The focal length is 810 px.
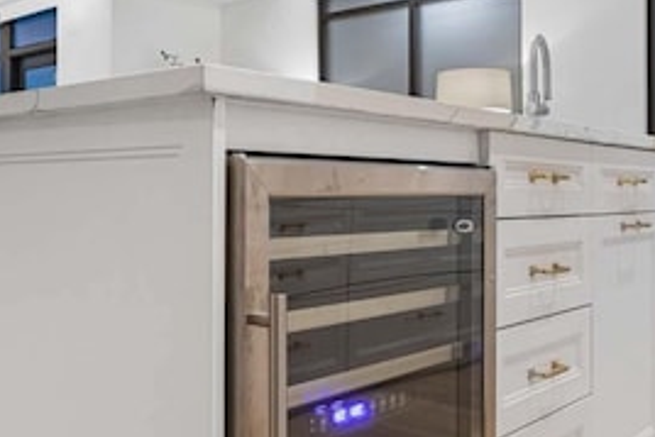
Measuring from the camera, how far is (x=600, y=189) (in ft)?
5.74

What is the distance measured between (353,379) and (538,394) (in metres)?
0.54

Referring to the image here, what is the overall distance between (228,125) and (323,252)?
0.75 feet

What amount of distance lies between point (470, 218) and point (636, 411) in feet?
3.15

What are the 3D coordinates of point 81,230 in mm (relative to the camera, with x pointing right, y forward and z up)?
(-310, 1015, -17)

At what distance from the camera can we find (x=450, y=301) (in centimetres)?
126

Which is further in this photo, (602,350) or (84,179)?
(602,350)

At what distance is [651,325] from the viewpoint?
2019mm

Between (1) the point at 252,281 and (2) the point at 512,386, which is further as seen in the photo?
(2) the point at 512,386

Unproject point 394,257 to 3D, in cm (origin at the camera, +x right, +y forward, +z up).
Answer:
(9, 115, -6)

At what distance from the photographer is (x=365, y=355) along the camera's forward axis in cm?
111

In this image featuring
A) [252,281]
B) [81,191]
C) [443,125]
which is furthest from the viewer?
[443,125]

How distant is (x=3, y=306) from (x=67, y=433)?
0.76 ft

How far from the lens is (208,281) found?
2.79ft

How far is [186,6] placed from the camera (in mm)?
7479

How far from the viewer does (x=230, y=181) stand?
86cm

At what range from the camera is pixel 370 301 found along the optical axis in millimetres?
1105

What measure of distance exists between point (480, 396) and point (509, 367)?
127mm

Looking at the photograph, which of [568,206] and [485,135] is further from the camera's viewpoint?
[568,206]

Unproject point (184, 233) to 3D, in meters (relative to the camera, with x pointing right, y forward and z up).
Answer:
(-0.16, 0.88, -0.02)

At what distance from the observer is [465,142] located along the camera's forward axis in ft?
4.26

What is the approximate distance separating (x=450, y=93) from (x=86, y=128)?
1.74 metres

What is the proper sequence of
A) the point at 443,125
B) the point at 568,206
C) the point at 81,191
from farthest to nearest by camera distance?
the point at 568,206, the point at 443,125, the point at 81,191
